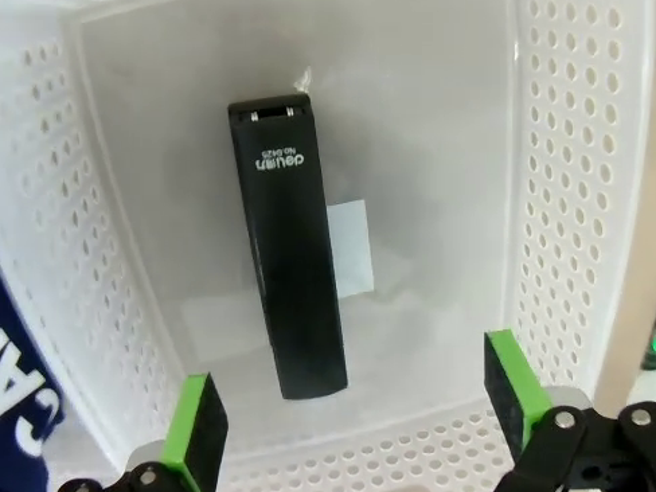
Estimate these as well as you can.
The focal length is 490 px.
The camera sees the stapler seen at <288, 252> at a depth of 19.1 cm.
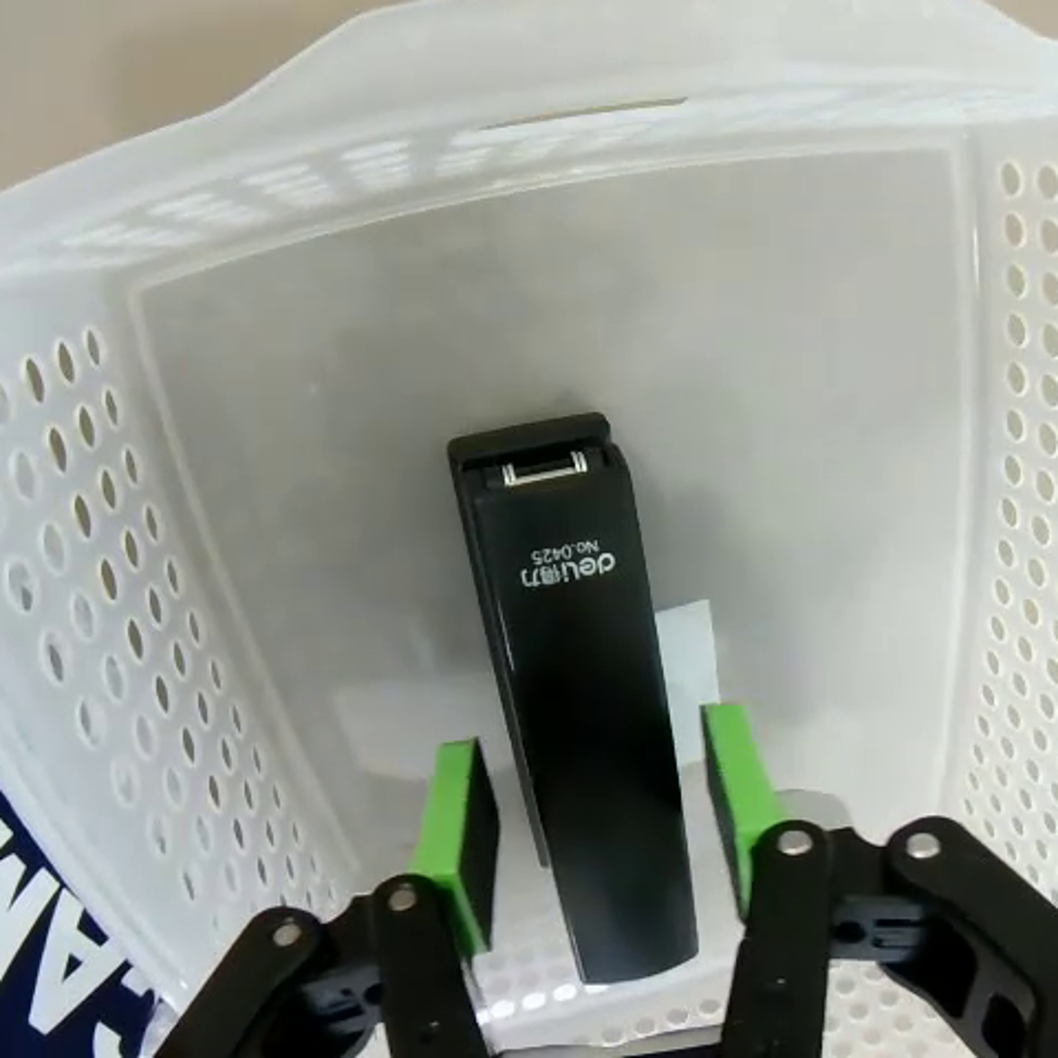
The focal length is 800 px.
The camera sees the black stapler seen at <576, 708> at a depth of 15.0 cm.
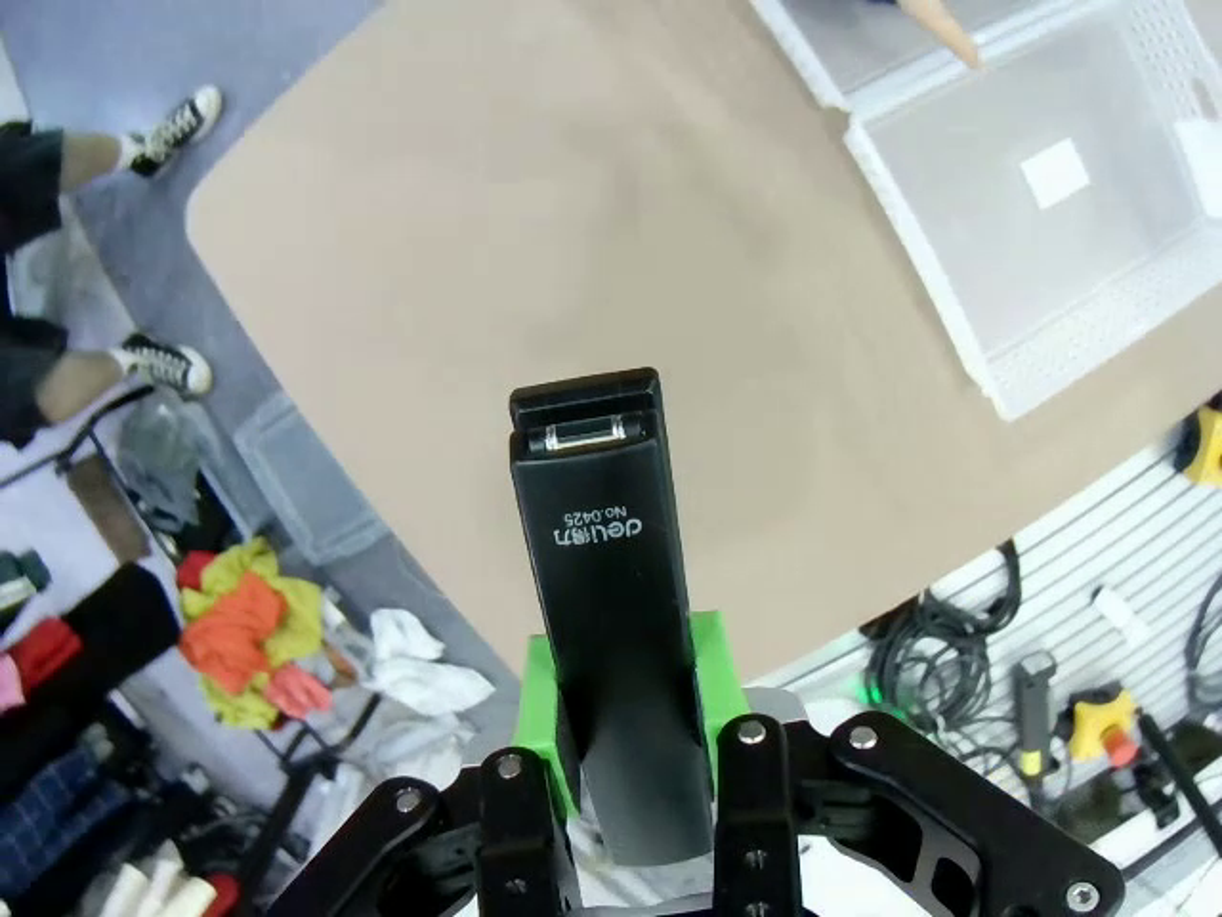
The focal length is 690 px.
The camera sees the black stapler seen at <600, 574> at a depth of 12.8 cm.
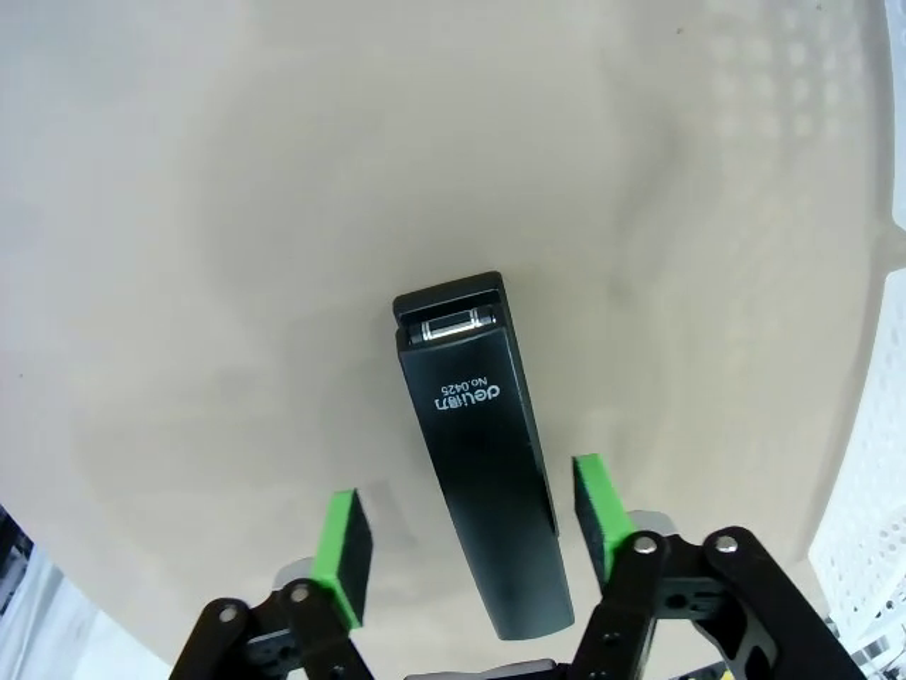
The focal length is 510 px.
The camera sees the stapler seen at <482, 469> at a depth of 13.8 cm.
